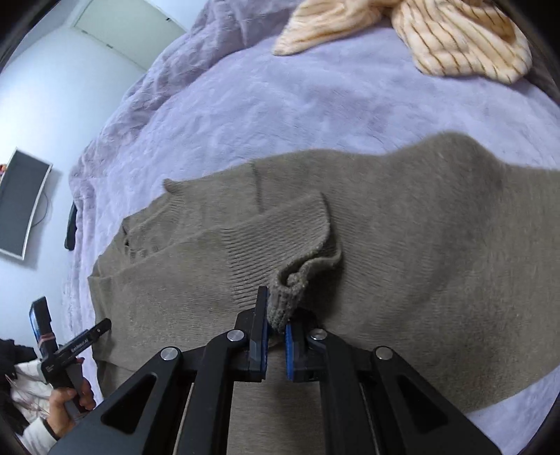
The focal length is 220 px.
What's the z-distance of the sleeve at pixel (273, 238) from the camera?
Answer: 127mm
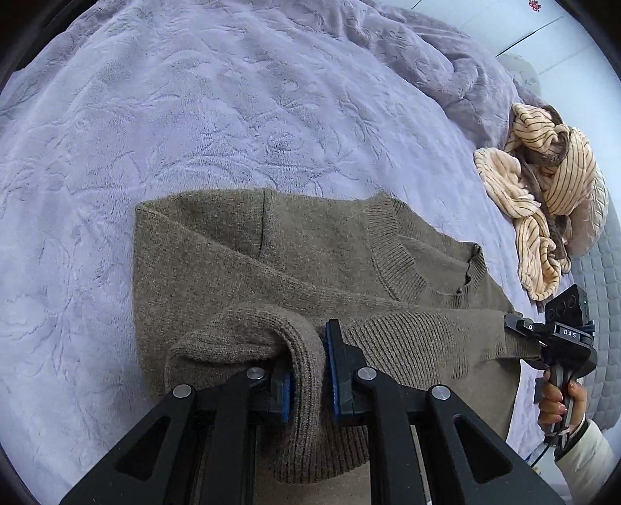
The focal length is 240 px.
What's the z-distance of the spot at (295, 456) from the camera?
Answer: 69mm
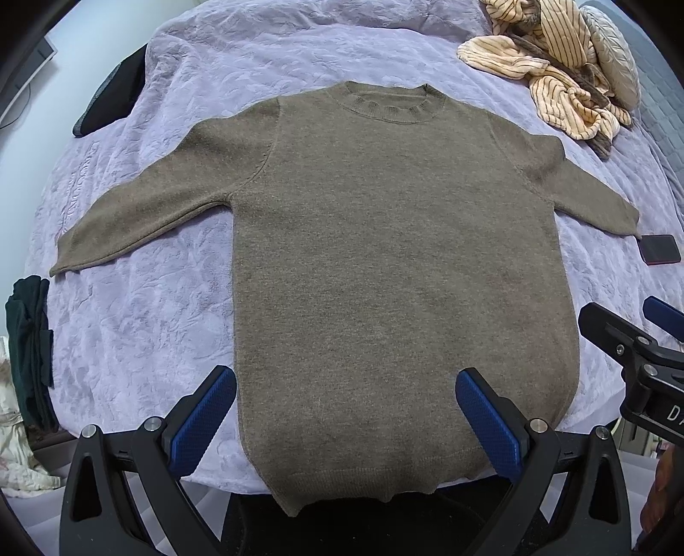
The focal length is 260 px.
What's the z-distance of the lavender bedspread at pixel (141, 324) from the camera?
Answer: 246mm
